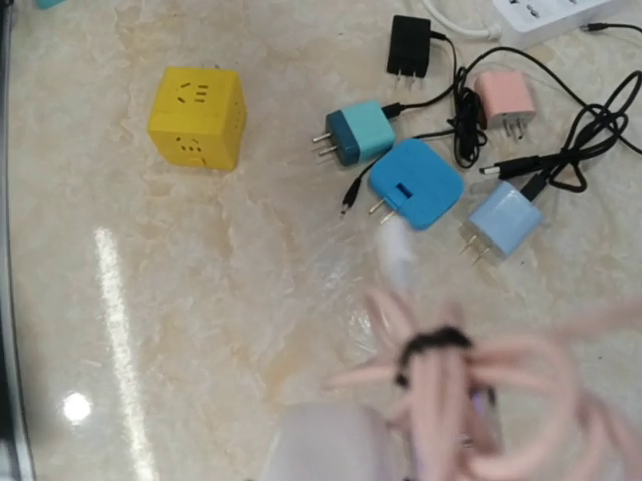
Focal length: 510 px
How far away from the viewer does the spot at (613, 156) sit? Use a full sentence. The spot at (613, 156) has a depth from the camera of 41.6 cm.
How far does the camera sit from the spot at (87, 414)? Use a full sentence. From the viewpoint of this photo, the spot at (87, 414) is 35.8 cm away.
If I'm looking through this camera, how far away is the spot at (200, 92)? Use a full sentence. The spot at (200, 92) has a depth from the camera of 37.0 cm.
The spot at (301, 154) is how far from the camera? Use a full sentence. From where the picture was taken, the spot at (301, 154) is about 41.9 cm away.
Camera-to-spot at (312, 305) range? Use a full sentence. The depth of the spot at (312, 305) is 38.1 cm.
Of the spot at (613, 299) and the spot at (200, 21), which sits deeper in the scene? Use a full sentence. Of the two, the spot at (613, 299) and the spot at (200, 21), the farther is the spot at (200, 21).
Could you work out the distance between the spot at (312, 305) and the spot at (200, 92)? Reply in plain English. Straight-line distance, the spot at (312, 305) to the spot at (200, 92): 18.0 cm.
